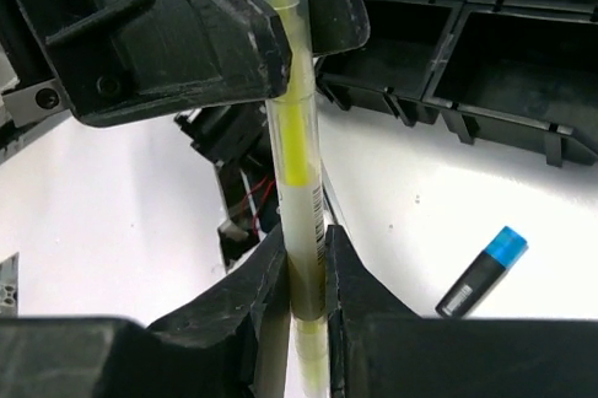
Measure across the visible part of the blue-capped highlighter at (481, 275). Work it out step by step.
Physical size ≈ 2.8 cm
Edges: (469, 265), (493, 286)
Apparent size = √((493 − 469)² + (286 − 265)²) = 32 px
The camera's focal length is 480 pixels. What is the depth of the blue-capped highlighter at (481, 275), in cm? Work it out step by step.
Depth = focal length × physical size ÷ apparent size = 480 × 2.8 ÷ 32 = 42.0 cm
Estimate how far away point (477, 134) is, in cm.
49.8
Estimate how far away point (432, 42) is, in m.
0.566
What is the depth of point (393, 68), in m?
0.588
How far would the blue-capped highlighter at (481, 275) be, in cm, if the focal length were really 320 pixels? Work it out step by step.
Depth = focal length × physical size ÷ apparent size = 320 × 2.8 ÷ 32 = 28.0 cm
